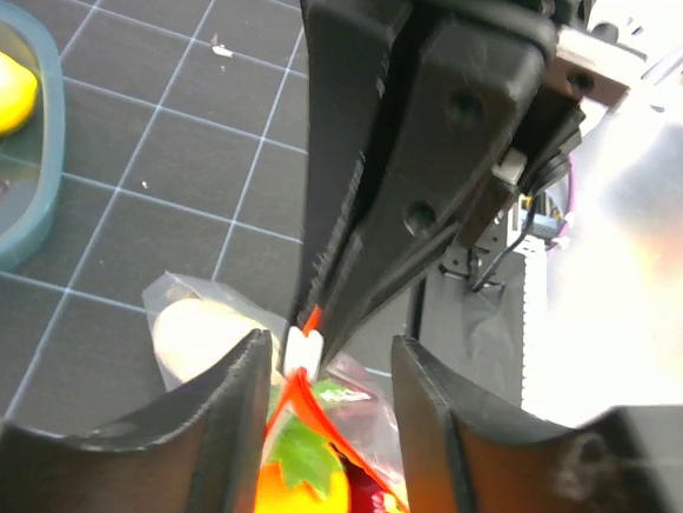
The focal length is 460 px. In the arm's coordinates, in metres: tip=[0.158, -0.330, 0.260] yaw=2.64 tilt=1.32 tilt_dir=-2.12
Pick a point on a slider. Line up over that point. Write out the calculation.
Slider: pixel (302, 350)
Spot straight below the gripper: (330, 341)
Error right in the image ≈ -0.008 m
Error up in the image ≈ -0.001 m
Image right, in the arm's axes = (cos(yaw), sin(yaw)) = (cos(2.64), sin(2.64)) = (-0.877, 0.481)
Image up, in the arm's axes = (-sin(yaw), cos(yaw)) = (-0.481, -0.877)
Move = error right * image right + error up * image up = -0.008 * (-0.877, 0.481) + (-0.001) * (-0.481, -0.877) = (0.007, -0.003) m
Goal = tip + move = (0.158, -0.330) + (0.007, -0.003) = (0.165, -0.333) m
Length of the move = sqrt(0.007^2 + (-0.003)^2) = 0.008 m
Lined up to begin with (within 0.02 m)? 0.008 < 0.02, so yes
